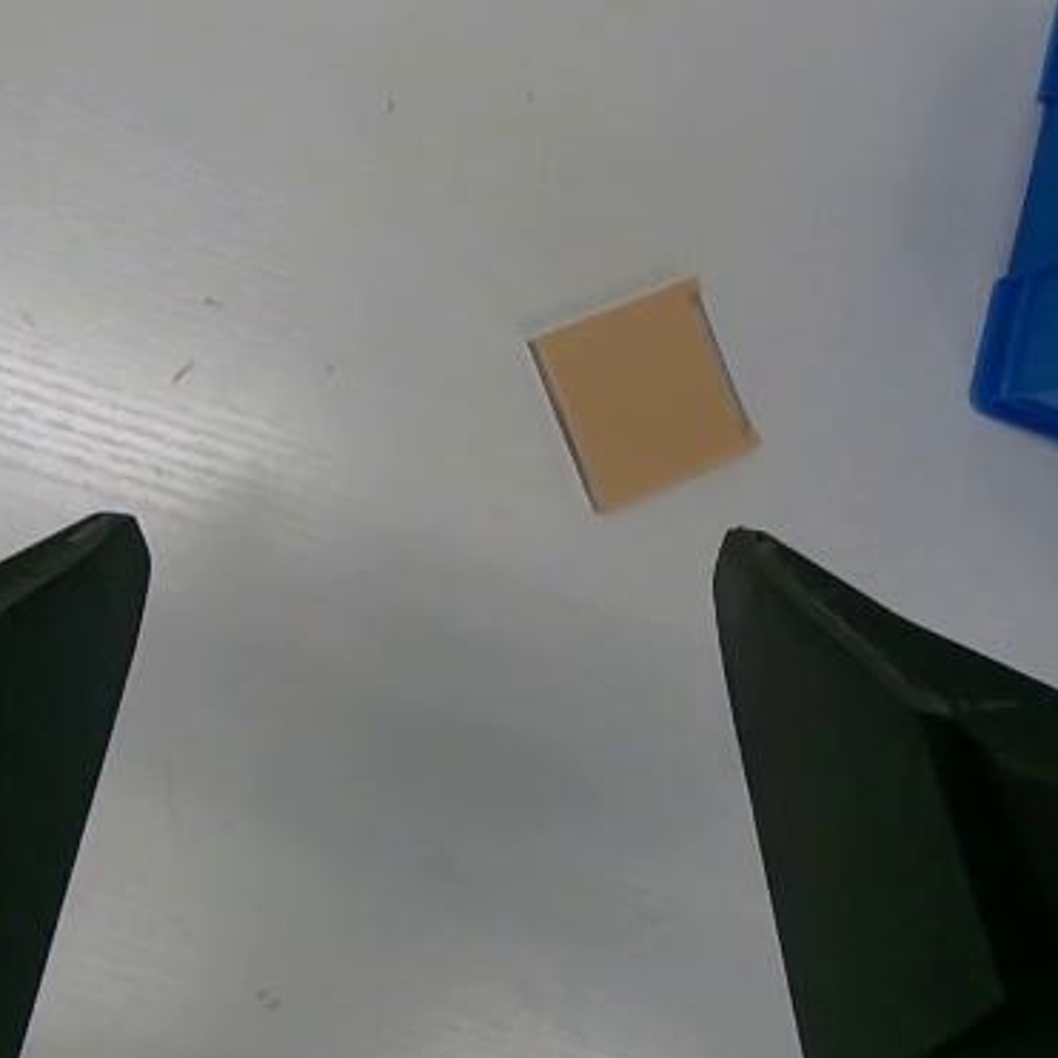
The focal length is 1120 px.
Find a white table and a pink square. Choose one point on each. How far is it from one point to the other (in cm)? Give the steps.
White table: pixel (129, 69), depth ≈ 38.4 cm
Pink square: pixel (640, 397), depth ≈ 40.6 cm
Gap in the image plane ≈ 21.1 cm
Depth gap = 40.6 − 38.4 = 2.2 cm
Distance = √(gap in the image plane² + depth gap²) = √(21.1² + 2.2²) = 21.2 cm
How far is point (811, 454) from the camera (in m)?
0.43
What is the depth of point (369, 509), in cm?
39.0
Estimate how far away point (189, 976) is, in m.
0.37
